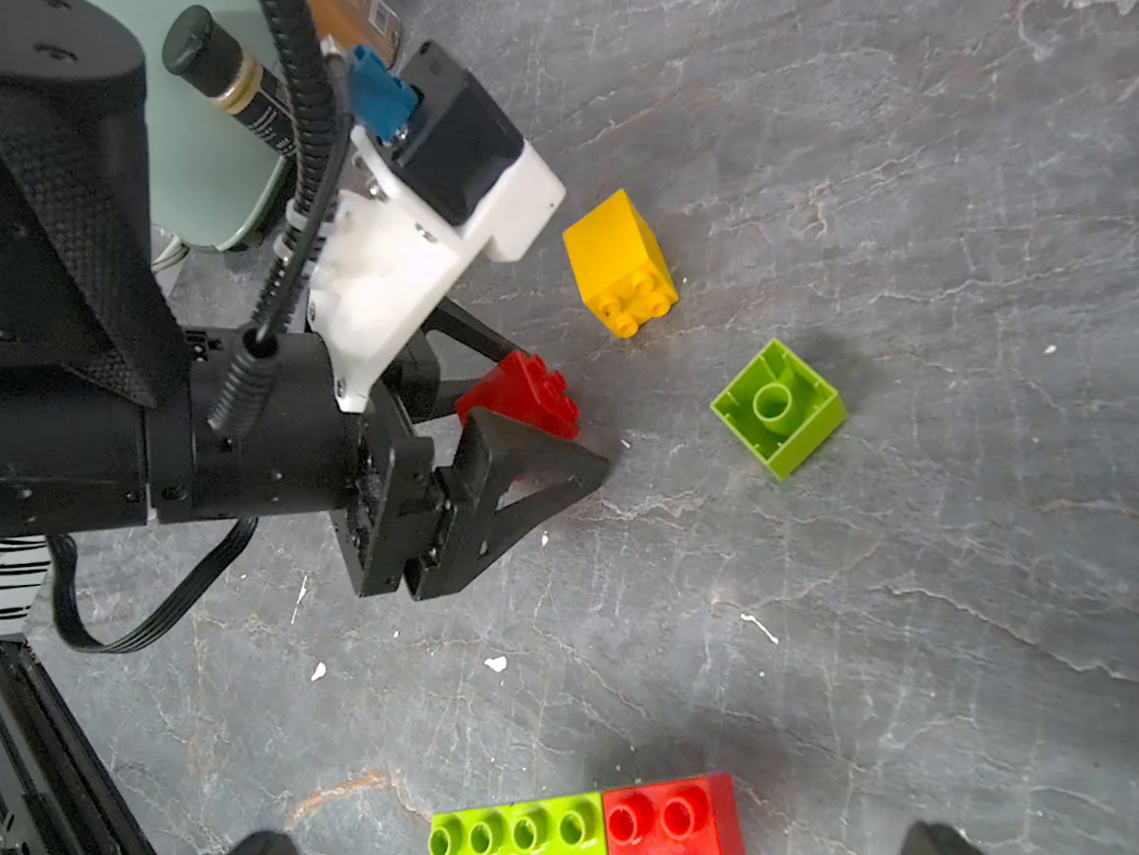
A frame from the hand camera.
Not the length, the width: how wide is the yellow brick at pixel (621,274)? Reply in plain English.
From the image, the width of the yellow brick at pixel (621,274) is estimated at 36 millimeters.
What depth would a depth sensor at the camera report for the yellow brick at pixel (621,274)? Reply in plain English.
Relative to the camera, the yellow brick at pixel (621,274) sits at a depth of 258 millimeters.
